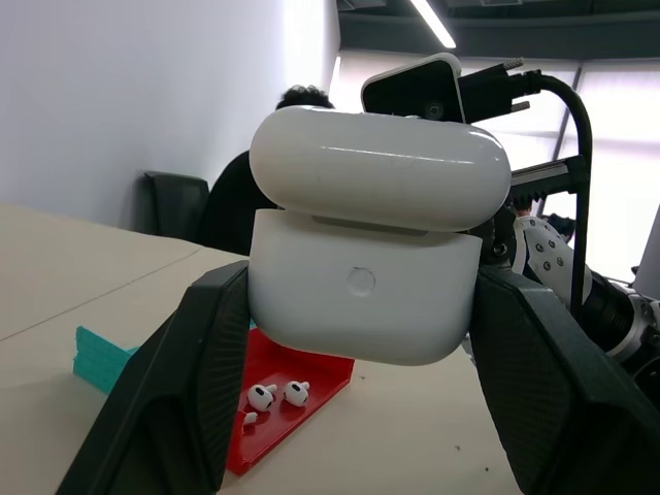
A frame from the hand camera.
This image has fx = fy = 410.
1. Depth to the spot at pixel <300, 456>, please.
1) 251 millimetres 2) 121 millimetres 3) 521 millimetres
1
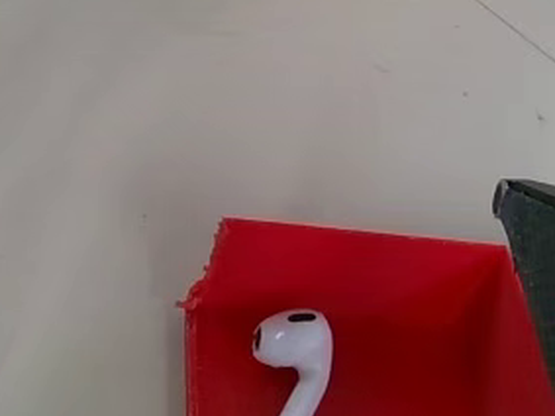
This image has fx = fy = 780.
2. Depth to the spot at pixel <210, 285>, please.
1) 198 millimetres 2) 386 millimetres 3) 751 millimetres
1
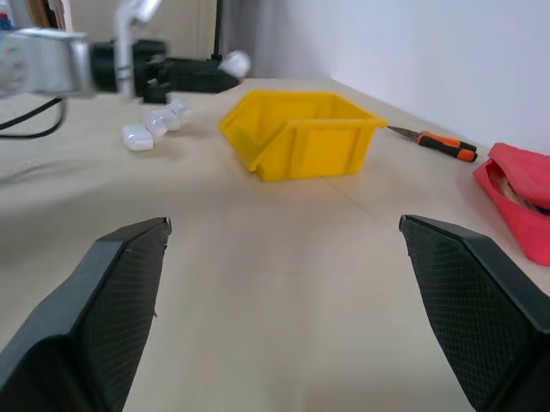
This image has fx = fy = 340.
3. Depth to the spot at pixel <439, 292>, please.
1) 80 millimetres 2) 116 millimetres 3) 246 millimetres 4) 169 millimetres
1
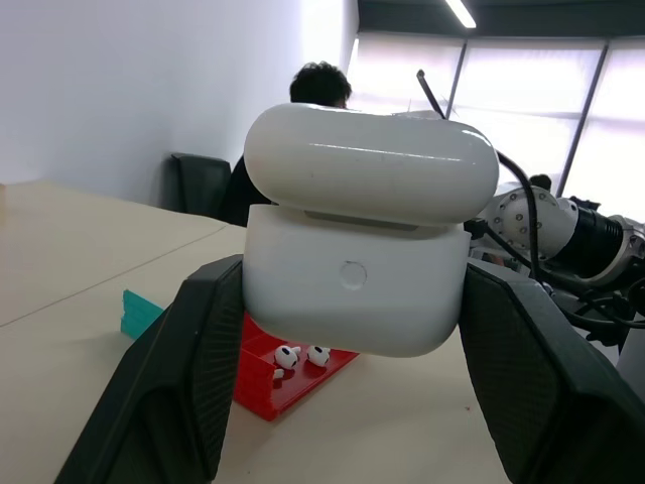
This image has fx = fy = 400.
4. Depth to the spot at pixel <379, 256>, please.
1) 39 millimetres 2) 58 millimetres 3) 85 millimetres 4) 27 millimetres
3
